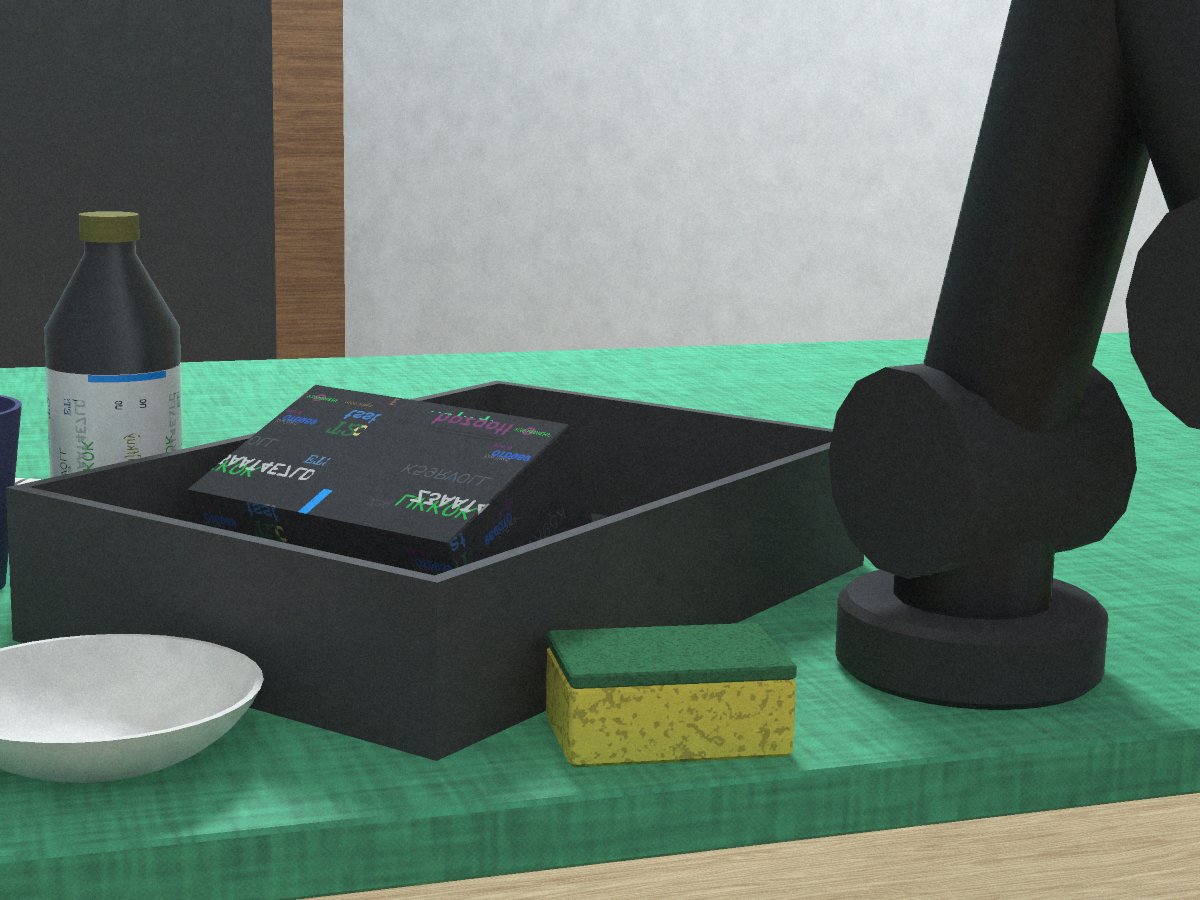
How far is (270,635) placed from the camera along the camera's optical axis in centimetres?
83.1

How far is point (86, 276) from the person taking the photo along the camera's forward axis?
991 millimetres

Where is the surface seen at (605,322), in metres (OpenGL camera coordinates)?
(0.013, 0.300, -4.589)

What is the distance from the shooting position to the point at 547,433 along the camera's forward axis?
93.1 centimetres

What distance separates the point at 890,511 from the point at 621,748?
17.9 centimetres

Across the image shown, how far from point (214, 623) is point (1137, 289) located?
0.416 meters

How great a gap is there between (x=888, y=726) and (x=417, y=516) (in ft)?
0.761

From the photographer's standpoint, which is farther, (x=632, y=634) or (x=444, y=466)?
(x=444, y=466)

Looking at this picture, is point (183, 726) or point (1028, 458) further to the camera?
point (1028, 458)

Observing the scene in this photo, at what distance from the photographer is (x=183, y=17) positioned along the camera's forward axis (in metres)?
2.428

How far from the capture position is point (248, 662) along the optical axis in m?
0.811

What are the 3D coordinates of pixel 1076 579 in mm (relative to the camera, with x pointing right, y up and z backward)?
(263, -72, -1076)

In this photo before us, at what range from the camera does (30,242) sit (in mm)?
2426

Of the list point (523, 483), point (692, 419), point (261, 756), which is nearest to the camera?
point (261, 756)

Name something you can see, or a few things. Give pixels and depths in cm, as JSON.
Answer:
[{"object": "box", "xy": [397, 481], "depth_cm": 92.2}, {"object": "bowl", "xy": [117, 704], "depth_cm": 82.6}]

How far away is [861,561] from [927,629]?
0.232 m

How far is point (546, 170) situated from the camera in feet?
15.144

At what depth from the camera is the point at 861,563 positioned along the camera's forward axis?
1094 mm
